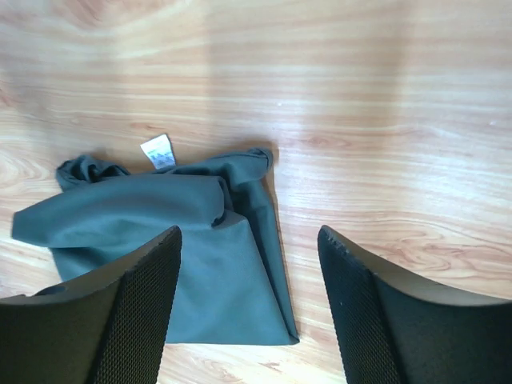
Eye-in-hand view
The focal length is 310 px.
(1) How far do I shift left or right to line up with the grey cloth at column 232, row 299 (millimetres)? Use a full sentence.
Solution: The left/right gap between the gripper fingers and the grey cloth at column 232, row 299 measures 16mm to the left.
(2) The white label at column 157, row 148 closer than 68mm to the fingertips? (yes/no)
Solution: No.
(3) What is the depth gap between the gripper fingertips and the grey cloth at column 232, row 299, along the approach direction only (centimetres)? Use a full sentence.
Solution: Ignoring sideways offset, the grey cloth at column 232, row 299 is ahead of the fingertips along the gripper's pointing direction by 2.1cm.
